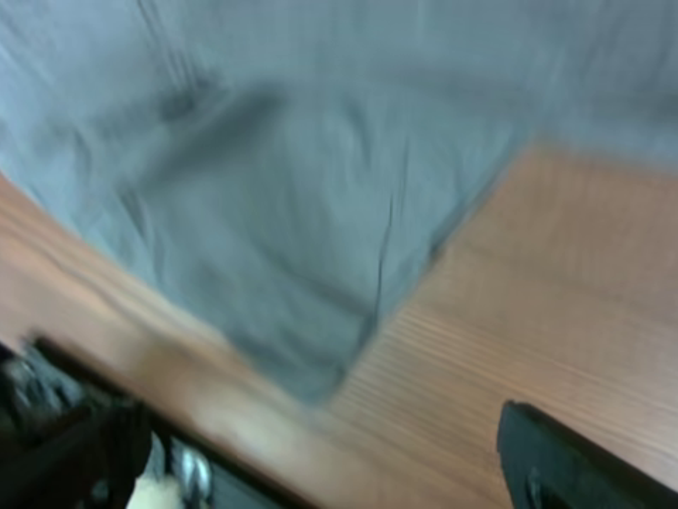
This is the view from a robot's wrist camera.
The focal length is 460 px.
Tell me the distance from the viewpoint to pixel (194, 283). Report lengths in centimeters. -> around 38.4 cm
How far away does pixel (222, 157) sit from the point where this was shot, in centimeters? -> around 33.1 cm
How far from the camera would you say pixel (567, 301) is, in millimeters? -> around 253 mm
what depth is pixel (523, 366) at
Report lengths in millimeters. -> around 275 mm
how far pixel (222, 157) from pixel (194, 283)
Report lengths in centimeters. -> around 11.5 cm
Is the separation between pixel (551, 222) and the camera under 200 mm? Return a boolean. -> false
